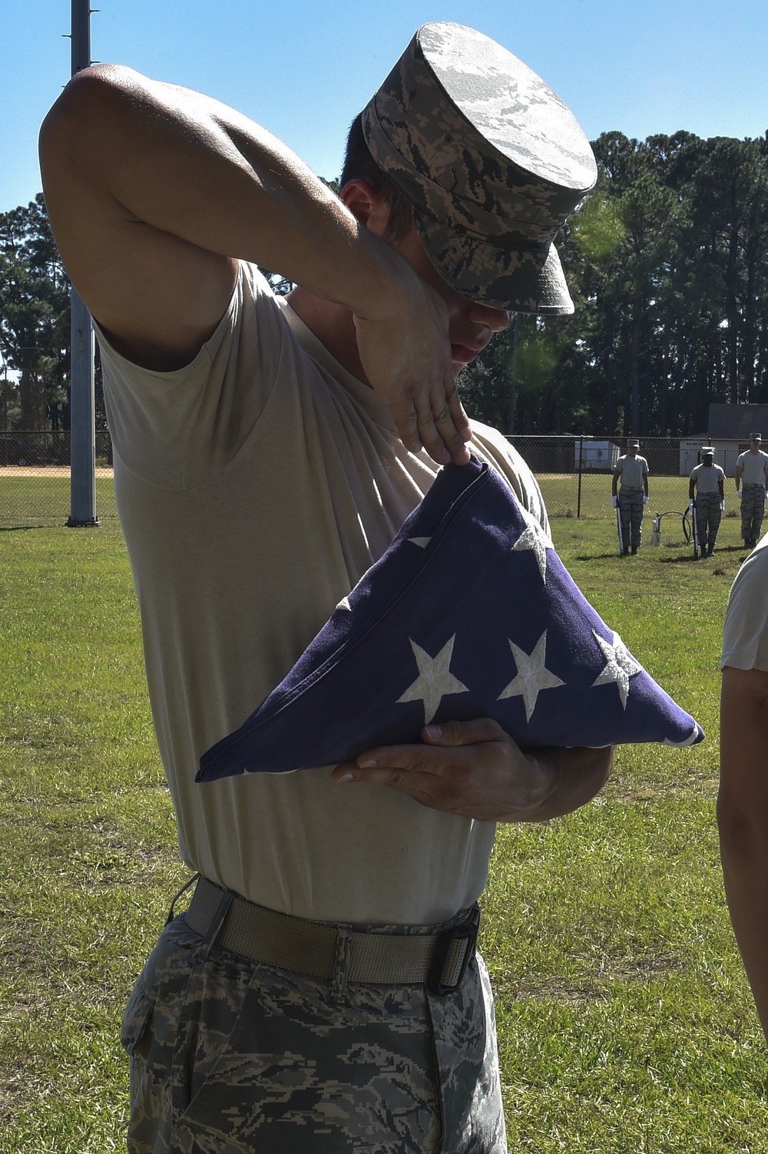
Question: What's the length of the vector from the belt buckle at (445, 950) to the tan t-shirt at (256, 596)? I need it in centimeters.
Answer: My estimate is 33.2 centimeters.

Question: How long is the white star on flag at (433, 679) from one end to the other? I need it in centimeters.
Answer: That's around 7.0 centimeters.

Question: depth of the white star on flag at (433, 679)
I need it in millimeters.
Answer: Roughly 1200 millimeters from the viewpoint.

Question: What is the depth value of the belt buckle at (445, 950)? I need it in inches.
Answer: It's 51.8 inches away.

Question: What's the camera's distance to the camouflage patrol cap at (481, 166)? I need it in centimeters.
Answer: The depth is 123.6 centimeters.

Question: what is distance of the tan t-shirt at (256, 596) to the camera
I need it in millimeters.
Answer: The camera is 1235 millimeters from the tan t-shirt at (256, 596).

